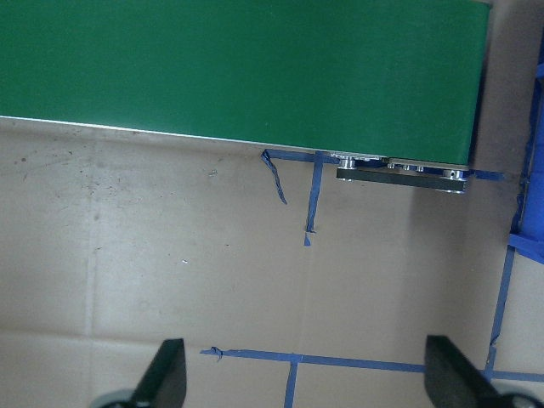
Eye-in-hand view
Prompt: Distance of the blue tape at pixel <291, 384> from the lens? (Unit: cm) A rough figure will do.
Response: Roughly 48 cm.

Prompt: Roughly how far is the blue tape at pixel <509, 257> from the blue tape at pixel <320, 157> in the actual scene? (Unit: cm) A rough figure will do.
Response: Approximately 25 cm.

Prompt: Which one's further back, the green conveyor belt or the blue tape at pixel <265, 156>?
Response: The blue tape.

